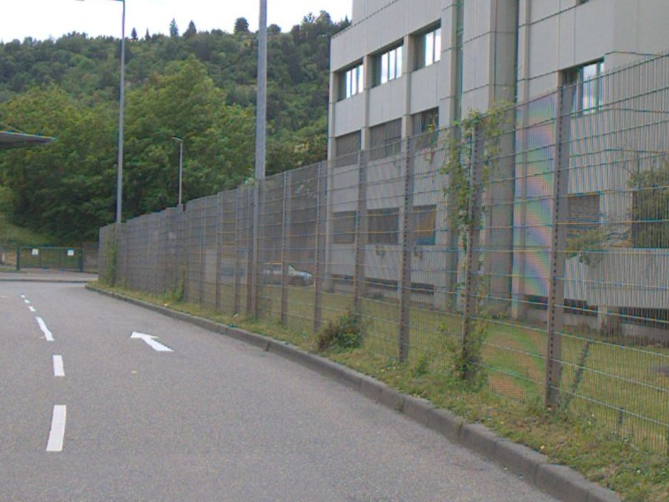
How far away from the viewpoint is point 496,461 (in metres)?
10.4

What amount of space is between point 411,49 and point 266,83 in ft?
133

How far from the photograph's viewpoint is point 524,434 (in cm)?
1047

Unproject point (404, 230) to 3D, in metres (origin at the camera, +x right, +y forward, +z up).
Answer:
(0.81, 16.53, 0.22)

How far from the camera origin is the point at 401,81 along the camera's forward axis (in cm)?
6750

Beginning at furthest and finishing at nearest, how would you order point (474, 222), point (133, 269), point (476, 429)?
1. point (133, 269)
2. point (474, 222)
3. point (476, 429)

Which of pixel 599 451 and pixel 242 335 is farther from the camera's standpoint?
pixel 242 335

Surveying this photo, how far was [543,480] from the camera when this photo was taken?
30.7 feet

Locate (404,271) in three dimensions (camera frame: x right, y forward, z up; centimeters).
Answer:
(80, 1643, -22)

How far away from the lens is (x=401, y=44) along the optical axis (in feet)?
222

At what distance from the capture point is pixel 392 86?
69.0m

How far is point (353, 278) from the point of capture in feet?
62.6

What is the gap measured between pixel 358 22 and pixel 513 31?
22.9m

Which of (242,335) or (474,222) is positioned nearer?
(474,222)

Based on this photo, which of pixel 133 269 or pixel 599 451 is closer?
pixel 599 451

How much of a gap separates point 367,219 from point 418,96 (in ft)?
154

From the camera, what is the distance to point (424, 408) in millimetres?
12794

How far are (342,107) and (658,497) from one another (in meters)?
71.5

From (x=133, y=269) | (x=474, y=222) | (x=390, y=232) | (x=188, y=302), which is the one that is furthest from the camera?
(x=133, y=269)

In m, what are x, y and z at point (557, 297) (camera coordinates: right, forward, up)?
(1.73, 11.21, -0.34)

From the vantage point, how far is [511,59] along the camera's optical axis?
175 ft

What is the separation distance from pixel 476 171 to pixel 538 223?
2.01 metres

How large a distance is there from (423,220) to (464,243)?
161 centimetres
